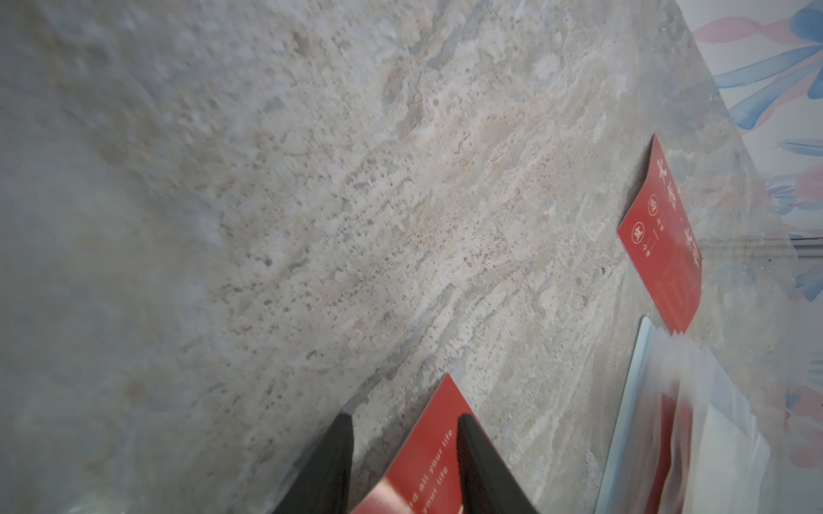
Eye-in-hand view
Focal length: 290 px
**How much higher or lower than the tool line is the red card at pixel (656, 232), as seen by the wrist camera?**
Up 1.2 cm

**How much does the wrist need to advance for the fingertips to be even with the red card at pixel (656, 232)?**
13.1 cm

**I'm aiming for the red card at pixel (656, 232): left or right from here?**
Right

